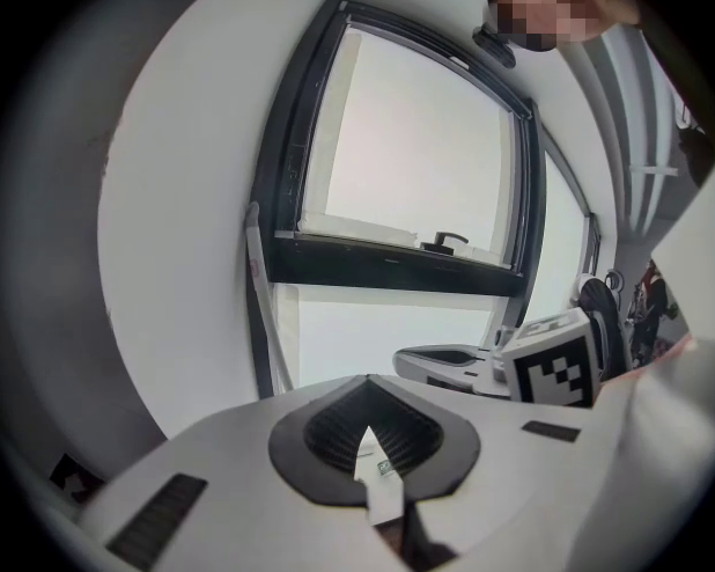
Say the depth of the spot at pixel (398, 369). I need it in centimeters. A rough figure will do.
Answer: 19 centimeters
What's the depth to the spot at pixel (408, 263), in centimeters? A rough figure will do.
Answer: 41 centimeters
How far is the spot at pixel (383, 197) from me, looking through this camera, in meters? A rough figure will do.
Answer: 0.42 meters
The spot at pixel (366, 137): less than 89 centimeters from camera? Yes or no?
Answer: yes
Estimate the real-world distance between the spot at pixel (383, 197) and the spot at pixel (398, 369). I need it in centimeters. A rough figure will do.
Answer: 40 centimeters
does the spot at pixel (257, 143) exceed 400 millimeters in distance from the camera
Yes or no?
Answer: no
